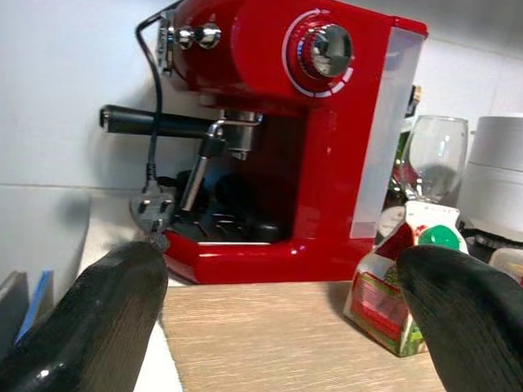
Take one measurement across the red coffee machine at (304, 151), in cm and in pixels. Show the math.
Actual size ≈ 25.7 cm
Edge pixels: (156, 113), (389, 173)
Size in pixels = √((389 − 156)² + (173 − 113)²) = 241 px
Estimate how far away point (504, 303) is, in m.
0.07
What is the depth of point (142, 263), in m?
0.09
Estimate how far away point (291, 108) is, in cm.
36.2
